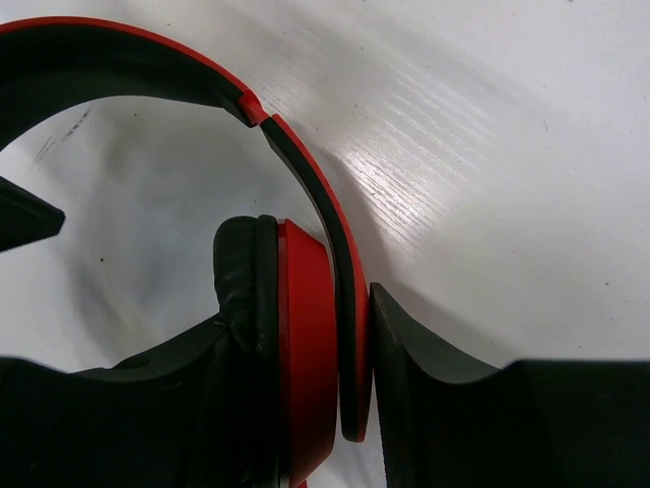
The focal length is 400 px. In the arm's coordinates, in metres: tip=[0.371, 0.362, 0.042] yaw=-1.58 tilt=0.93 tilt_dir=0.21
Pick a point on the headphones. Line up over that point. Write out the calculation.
Headphones: pixel (299, 319)
Spot straight below the gripper: (337, 286)
Gap right in the picture ≈ 0.010 m (measured parallel to the ground, though from here the point appears left of the landing spot)
Gap up in the picture ≈ -0.003 m
Picture right, in the arm's axes = (cos(yaw), sin(yaw)) = (cos(-1.58), sin(-1.58)) = (-0.009, -1.000)
Picture up, in the arm's axes = (-sin(yaw), cos(yaw)) = (1.000, -0.009)
Move = gap right × picture right + gap up × picture up = 0.010 × (-0.009, -1.000) + (-0.003) × (1.000, -0.009) = (-0.003, -0.010) m
Goal = tip + move = (0.371, 0.362) + (-0.003, -0.010) = (0.368, 0.352) m
Length of the move = √((-0.003)² + (-0.010)²) = 0.010 m
Lined up to begin with (within 0.02 m)? 0.010 < 0.02, so yes
